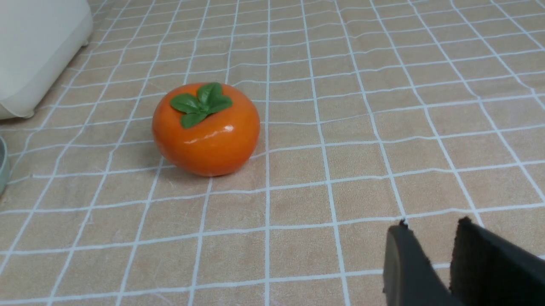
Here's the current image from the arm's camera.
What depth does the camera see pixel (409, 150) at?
312 mm

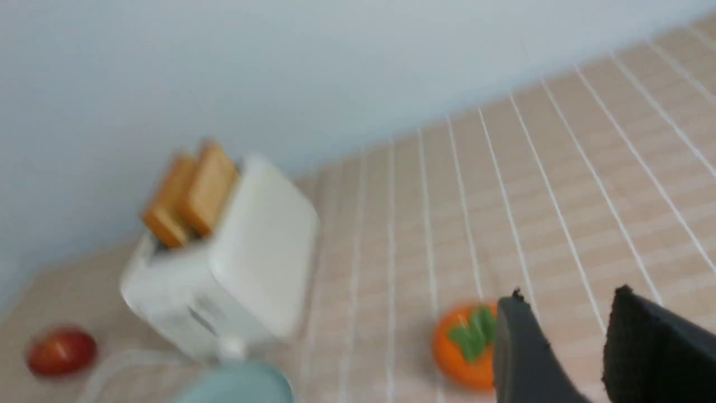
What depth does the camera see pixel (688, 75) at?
589 mm

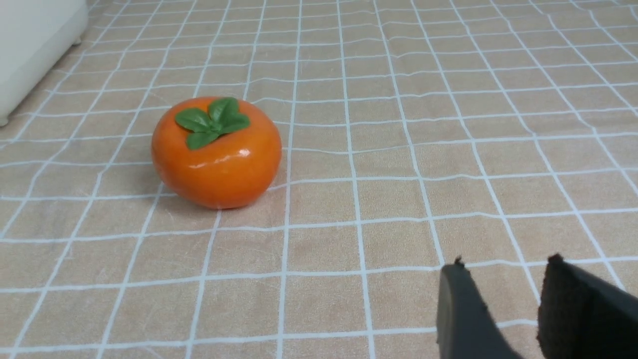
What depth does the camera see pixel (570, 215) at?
293 mm

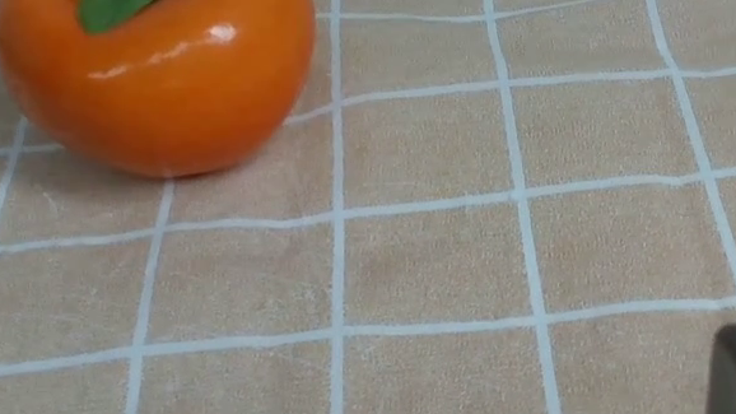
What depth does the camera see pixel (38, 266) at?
305 mm

